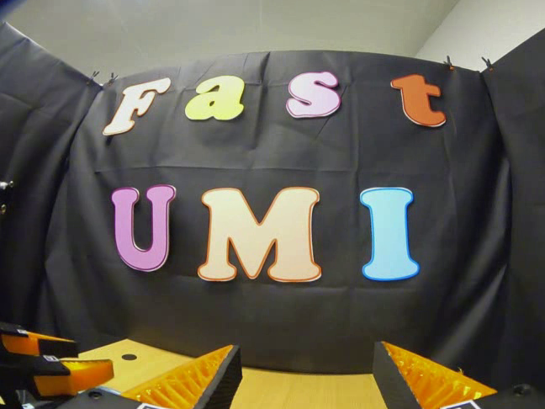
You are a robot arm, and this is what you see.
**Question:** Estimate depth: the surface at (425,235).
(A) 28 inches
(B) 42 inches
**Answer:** A

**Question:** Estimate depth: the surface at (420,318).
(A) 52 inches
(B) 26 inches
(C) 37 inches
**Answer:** B

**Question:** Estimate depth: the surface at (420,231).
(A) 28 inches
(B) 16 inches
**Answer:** A

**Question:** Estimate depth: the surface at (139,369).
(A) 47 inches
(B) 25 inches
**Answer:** B

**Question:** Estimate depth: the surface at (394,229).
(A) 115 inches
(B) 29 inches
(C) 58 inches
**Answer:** B

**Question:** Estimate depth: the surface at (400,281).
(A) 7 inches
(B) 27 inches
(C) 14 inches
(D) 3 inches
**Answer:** B

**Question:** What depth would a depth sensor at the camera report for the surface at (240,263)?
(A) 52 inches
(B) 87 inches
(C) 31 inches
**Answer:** C

